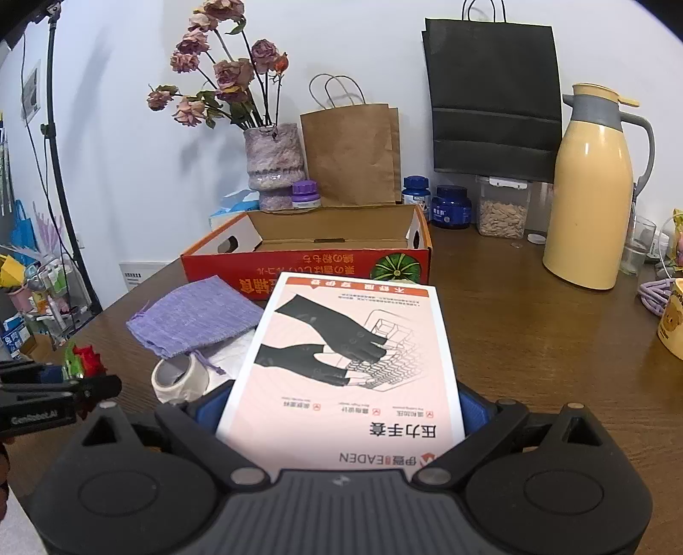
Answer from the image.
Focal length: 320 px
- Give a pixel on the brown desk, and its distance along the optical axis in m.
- (x=534, y=333), 0.31 meters
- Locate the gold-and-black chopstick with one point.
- I don't see any gold-and-black chopstick in this image.
